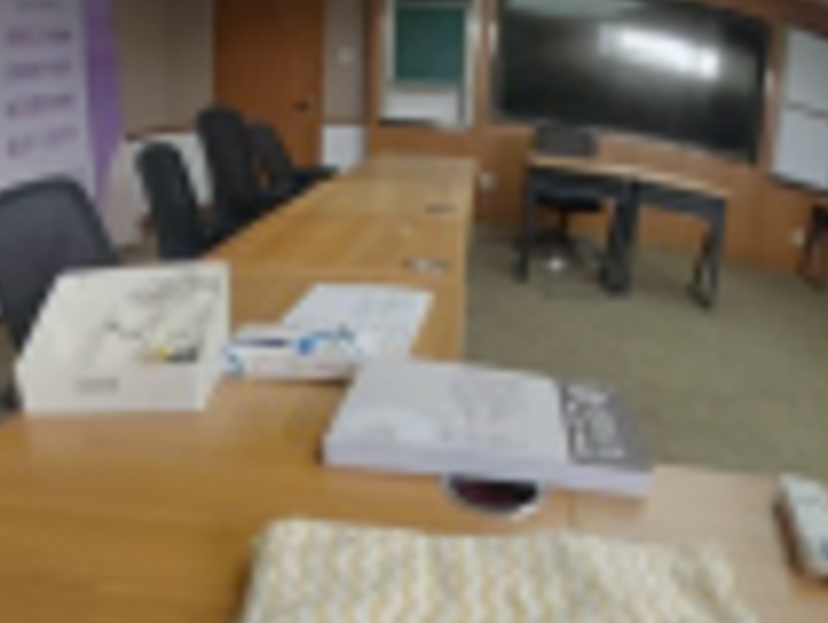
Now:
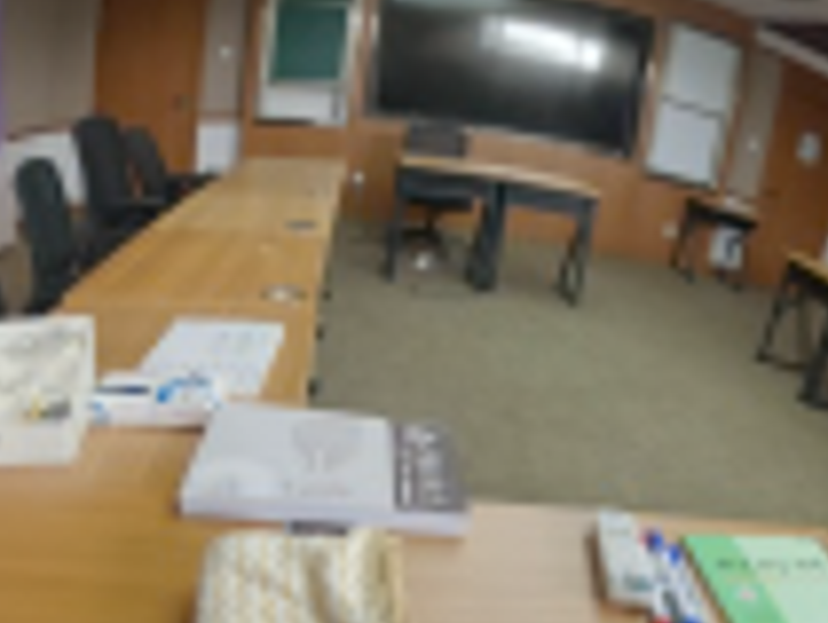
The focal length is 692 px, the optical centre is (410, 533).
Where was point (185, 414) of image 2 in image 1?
[328, 366]
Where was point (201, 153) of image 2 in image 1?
[327, 151]
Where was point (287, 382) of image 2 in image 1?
[439, 342]
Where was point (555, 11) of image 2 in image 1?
[669, 13]
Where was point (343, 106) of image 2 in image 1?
[468, 108]
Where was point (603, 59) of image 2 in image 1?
[720, 62]
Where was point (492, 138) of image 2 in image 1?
[618, 140]
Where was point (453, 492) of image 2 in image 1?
[630, 450]
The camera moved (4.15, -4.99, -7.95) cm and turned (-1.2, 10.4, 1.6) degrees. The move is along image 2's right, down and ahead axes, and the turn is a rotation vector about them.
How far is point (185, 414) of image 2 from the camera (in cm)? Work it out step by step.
Match in image 1: (328, 366)
Lens distortion: too large to triangulate
Depth ≈ 78.2 cm
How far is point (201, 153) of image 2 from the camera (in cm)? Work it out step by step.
Match in image 1: (327, 151)
Lens distortion: too large to triangulate
Depth ≈ 492.9 cm
